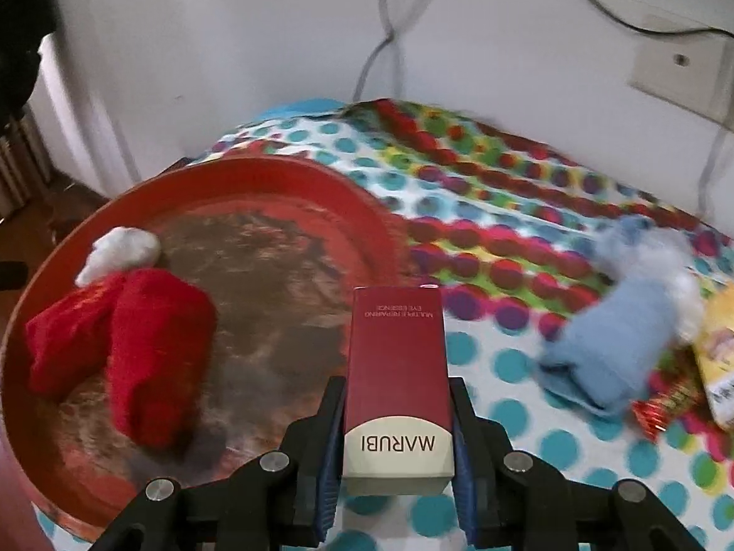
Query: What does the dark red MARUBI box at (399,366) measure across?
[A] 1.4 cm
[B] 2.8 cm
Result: [B] 2.8 cm
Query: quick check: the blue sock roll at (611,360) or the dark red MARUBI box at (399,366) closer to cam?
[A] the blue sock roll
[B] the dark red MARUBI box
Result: [B] the dark red MARUBI box
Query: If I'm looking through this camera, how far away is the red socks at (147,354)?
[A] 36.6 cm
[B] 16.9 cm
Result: [B] 16.9 cm
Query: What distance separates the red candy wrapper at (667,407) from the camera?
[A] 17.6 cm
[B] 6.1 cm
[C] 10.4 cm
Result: [A] 17.6 cm
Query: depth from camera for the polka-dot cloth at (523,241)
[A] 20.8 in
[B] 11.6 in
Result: [B] 11.6 in
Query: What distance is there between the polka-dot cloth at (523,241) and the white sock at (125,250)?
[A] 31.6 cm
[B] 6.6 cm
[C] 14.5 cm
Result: [A] 31.6 cm
